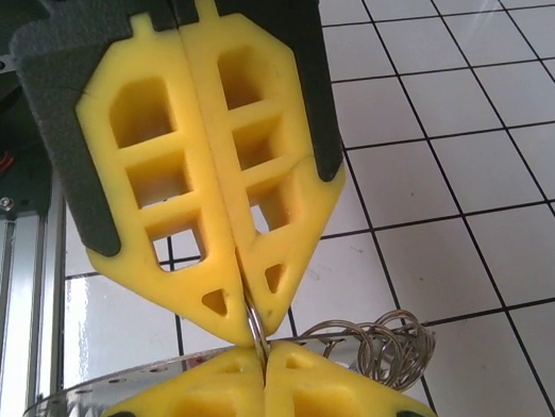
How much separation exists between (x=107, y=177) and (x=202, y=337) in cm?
31.7

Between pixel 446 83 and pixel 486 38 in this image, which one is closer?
pixel 446 83

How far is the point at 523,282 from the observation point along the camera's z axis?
41.7 cm

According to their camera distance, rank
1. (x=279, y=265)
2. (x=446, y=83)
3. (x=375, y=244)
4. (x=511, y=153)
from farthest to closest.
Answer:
1. (x=446, y=83)
2. (x=511, y=153)
3. (x=375, y=244)
4. (x=279, y=265)

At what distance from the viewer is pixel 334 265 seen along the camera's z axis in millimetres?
407

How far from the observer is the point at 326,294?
393mm

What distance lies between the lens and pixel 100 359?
345 mm

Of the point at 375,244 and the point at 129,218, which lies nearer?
the point at 129,218

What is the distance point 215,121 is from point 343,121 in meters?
0.435

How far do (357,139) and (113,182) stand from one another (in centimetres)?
43.4

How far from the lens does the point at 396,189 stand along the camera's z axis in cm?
45.4

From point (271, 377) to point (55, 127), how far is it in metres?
0.055

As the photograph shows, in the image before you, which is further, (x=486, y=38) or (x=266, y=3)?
(x=486, y=38)

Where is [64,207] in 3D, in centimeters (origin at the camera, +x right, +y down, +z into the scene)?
(-21.3, -0.1, 40.7)

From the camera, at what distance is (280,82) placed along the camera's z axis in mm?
77

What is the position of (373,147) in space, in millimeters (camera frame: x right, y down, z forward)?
(107, -68, 478)

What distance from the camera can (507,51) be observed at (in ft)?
1.884

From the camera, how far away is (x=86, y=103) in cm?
6.6

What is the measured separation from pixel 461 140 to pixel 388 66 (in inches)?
5.24

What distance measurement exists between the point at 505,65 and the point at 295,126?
589 millimetres

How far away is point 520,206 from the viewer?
1.505ft

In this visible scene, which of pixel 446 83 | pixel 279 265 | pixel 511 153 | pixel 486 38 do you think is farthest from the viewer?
pixel 486 38

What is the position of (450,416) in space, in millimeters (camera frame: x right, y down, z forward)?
(143, 173, 353)
